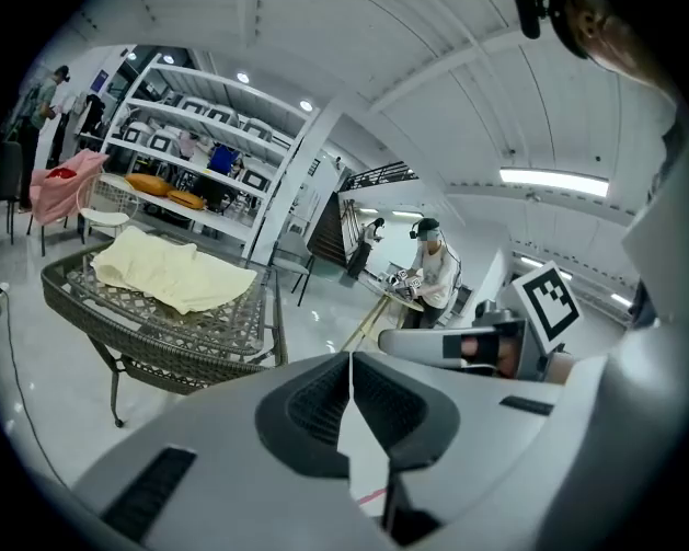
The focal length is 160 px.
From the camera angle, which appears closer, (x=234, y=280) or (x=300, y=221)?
(x=234, y=280)

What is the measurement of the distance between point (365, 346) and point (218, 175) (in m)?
2.28

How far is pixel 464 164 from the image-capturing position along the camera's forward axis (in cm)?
204.1

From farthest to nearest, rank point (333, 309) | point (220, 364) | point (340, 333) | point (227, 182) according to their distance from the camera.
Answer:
point (333, 309) → point (340, 333) → point (227, 182) → point (220, 364)

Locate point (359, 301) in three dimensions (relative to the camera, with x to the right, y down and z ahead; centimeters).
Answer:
(29.5, 50.8, 315.0)

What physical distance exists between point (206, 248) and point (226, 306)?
459 mm

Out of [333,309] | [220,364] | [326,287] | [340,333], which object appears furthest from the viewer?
[326,287]

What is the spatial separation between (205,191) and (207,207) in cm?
21.0

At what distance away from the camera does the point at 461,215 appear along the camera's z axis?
3.37 meters

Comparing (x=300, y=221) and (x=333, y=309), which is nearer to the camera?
(x=333, y=309)

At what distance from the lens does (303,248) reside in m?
2.11

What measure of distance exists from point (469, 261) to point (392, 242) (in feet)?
7.80

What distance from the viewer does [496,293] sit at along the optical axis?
3225 mm

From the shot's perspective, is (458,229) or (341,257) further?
(341,257)

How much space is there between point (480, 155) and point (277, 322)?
10.259ft

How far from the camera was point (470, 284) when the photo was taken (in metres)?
3.12

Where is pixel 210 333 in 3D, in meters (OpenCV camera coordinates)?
(-0.283, 0.124, 0.284)

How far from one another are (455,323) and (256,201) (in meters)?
4.20

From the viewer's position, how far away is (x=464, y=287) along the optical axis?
3.18m

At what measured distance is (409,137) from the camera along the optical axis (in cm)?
209.4

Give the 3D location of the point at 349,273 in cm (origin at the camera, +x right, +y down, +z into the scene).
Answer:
(13.1, -5.2, 394.3)

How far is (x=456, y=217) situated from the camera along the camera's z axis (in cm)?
380.0

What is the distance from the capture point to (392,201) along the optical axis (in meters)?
5.21
